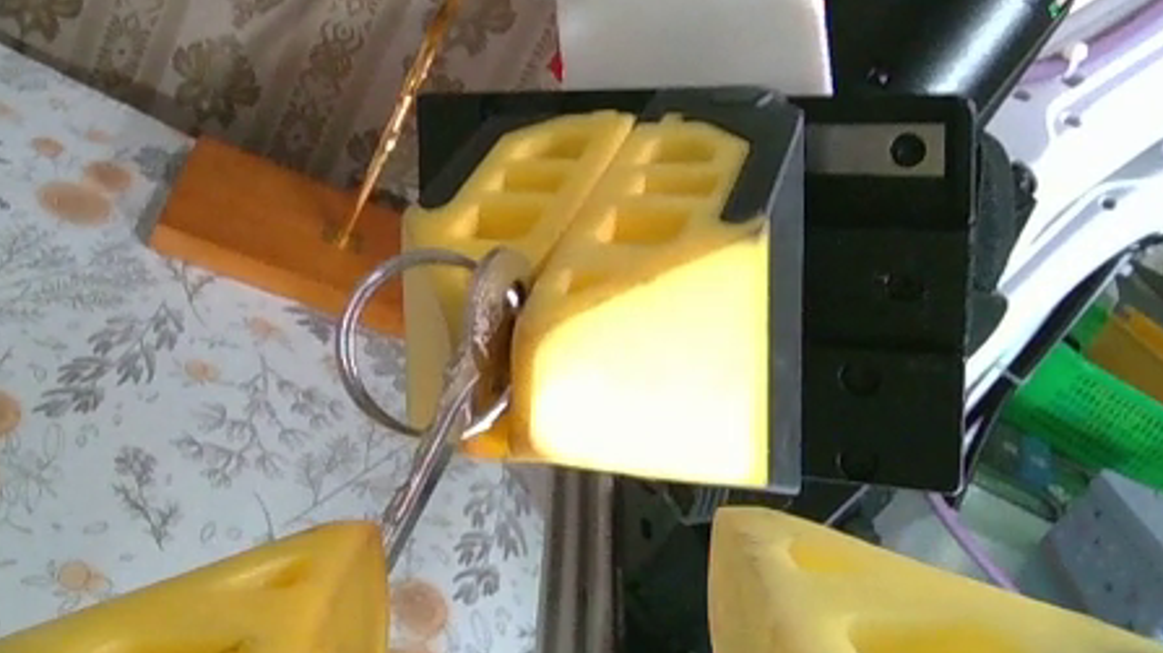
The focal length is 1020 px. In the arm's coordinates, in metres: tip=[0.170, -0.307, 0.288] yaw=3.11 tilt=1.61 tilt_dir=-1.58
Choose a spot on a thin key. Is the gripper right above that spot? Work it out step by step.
Thin key: pixel (477, 381)
Spot straight below the gripper: below the image
Gap right in the image: about -0.010 m
Gap up in the image: about 0.022 m
Image right, in the arm's axes = (cos(yaw), sin(yaw)) = (cos(3.11), sin(3.11)) = (-1.000, 0.032)
Image up, in the arm's axes = (-sin(yaw), cos(yaw)) = (-0.032, -1.000)
Move = gap right * image right + gap up * image up = -0.010 * (-1.000, 0.032) + 0.022 * (-0.032, -1.000) = (0.009, -0.022) m
Goal = tip + move = (0.170, -0.307) + (0.009, -0.022) = (0.179, -0.329) m
Length of the move = sqrt(0.009^2 + (-0.022)^2) = 0.024 m
Lined up (within 0.02 m)? 0.024 >= 0.02, so no
